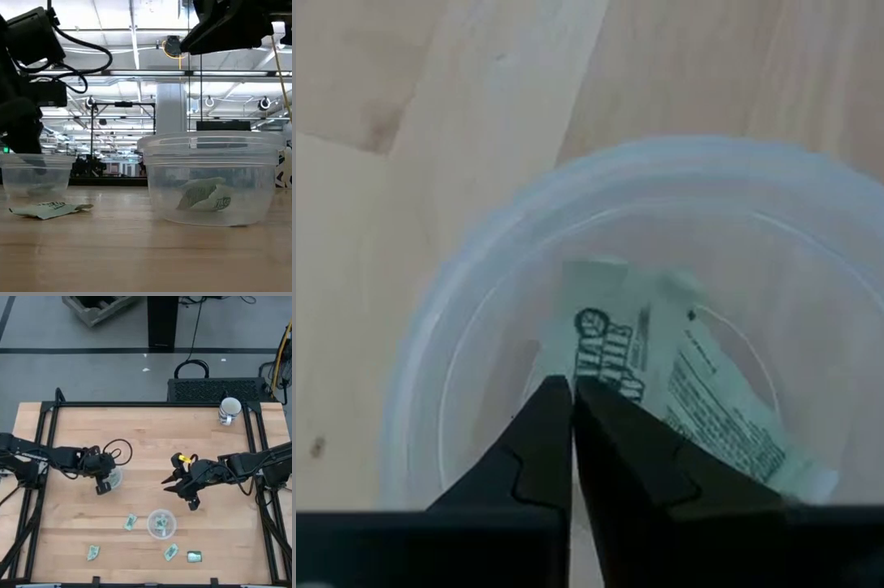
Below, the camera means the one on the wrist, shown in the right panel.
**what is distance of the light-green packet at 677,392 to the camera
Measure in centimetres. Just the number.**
12.7

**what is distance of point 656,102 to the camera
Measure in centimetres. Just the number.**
14.5

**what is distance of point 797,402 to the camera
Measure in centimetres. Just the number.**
13.5

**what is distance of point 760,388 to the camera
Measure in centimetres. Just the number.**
13.5

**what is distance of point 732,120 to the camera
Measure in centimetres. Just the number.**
14.6

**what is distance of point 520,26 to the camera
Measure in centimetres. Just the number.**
14.6

